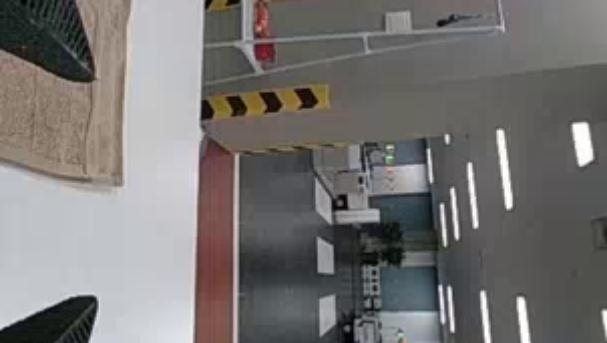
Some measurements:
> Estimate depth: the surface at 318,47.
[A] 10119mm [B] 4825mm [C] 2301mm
C
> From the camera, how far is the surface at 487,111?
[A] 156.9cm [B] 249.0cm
B
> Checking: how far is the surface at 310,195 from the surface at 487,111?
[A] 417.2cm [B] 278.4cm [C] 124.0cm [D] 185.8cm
A
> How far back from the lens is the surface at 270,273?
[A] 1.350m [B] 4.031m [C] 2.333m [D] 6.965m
B
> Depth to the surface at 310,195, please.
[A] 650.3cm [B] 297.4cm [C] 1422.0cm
A
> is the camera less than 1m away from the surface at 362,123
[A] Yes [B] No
B
